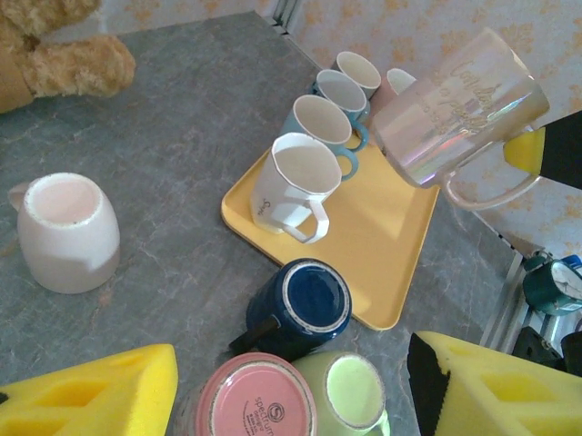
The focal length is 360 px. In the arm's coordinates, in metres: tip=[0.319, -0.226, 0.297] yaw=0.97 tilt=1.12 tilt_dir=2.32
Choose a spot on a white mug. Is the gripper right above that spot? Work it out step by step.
White mug: pixel (68, 232)
Spot straight below the gripper: (162, 434)
Gap right in the picture ≈ -0.105 m
Gap up in the picture ≈ 0.122 m
Picture right, in the arm's axes = (cos(yaw), sin(yaw)) = (cos(0.97), sin(0.97)) = (0.565, 0.825)
Picture up, in the arm's axes = (-sin(yaw), cos(yaw)) = (-0.825, 0.565)
Move = gap right × picture right + gap up × picture up = -0.105 × (0.565, 0.825) + 0.122 × (-0.825, 0.565) = (-0.160, -0.018) m
New position = tip + move = (0.319, -0.226) + (-0.160, -0.018) = (0.159, -0.244) m
Length of the move = √((-0.160)² + (-0.018)²) = 0.161 m
Lined up (within 0.02 m)? 0.161 ≥ 0.02, so no
